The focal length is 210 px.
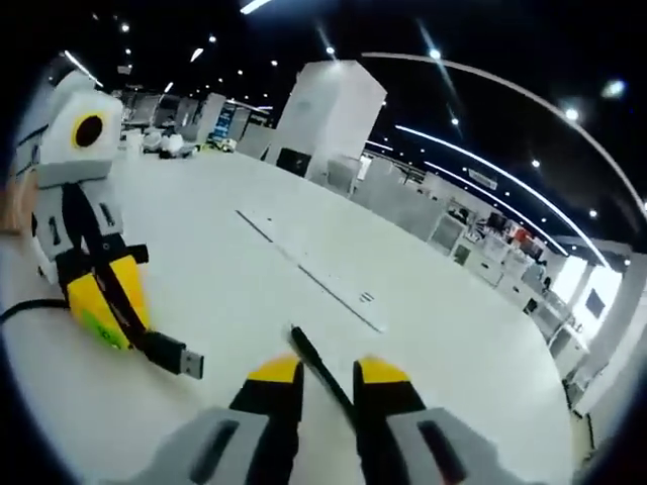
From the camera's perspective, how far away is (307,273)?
24.6 centimetres

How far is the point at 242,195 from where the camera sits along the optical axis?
423 mm

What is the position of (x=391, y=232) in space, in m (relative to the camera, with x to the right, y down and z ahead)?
(0.197, -0.070, 0.619)

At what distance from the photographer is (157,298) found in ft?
0.405

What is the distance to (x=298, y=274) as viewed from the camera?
0.775 ft

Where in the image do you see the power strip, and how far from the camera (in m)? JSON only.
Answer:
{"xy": [315, 275], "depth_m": 0.246}

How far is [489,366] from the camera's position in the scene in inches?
7.45

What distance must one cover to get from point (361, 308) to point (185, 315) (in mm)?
168

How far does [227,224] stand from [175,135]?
623mm

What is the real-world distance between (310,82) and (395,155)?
2945mm

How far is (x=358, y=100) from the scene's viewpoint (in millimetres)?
2473

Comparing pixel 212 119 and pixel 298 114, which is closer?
pixel 298 114

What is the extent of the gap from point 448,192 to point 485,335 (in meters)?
5.092

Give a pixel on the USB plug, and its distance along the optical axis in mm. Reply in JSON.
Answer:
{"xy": [178, 357], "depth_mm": 77}

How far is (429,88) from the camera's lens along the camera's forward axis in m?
2.266

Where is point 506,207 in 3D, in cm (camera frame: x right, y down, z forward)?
(439.4, -117.9, 369.7)

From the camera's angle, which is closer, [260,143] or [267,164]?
[267,164]

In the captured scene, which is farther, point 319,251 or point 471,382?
point 319,251

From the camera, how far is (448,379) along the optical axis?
157 millimetres
